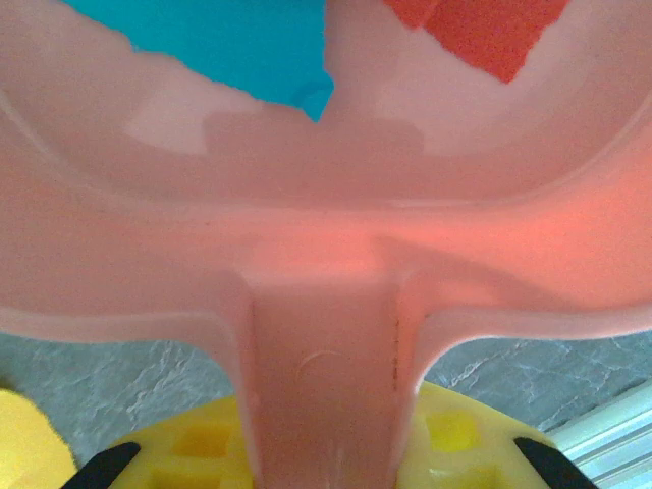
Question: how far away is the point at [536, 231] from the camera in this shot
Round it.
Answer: 7cm.

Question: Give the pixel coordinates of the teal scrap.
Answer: [235, 46]

